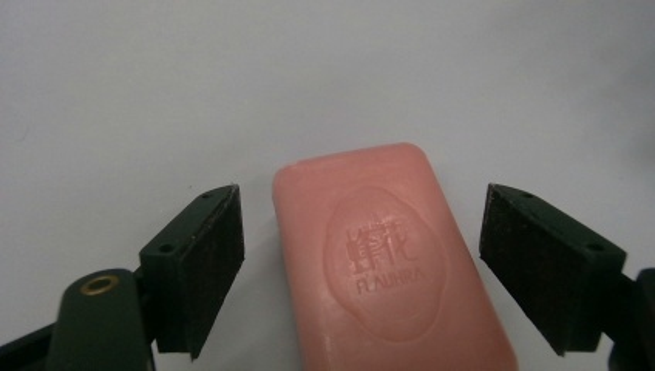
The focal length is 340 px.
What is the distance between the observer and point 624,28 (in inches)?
7.27

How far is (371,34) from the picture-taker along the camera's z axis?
0.588 feet

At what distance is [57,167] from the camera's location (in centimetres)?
13.6

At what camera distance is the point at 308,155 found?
14.0 cm

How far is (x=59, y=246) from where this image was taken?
11.9 centimetres

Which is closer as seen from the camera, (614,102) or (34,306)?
(34,306)

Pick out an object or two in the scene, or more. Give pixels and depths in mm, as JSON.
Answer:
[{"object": "soap bar", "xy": [394, 262], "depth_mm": 89}]

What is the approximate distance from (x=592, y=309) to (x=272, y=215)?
9.6cm

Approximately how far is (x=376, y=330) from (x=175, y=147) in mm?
109

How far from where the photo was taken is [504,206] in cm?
8.6

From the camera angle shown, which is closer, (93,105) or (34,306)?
(34,306)

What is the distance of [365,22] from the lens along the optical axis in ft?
0.606

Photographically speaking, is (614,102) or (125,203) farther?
(614,102)

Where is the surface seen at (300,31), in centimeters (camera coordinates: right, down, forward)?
(-1.4, -8.3, 18.0)

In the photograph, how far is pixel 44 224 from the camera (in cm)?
12.3

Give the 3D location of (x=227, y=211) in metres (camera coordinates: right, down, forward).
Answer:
(-0.025, 0.007, 0.085)

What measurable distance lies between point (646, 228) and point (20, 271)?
227mm

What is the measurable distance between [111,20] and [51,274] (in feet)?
0.466
